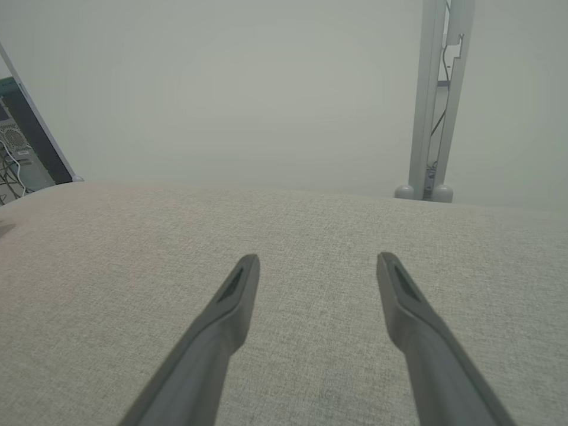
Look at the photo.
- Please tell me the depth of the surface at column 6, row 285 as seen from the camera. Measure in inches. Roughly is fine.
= 11
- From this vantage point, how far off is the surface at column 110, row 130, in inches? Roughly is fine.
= 33
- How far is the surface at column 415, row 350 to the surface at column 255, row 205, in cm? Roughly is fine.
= 30
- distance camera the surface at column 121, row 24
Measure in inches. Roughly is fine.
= 26
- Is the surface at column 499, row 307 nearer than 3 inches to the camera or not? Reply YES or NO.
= NO.
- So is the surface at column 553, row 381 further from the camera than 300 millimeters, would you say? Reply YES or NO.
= NO.
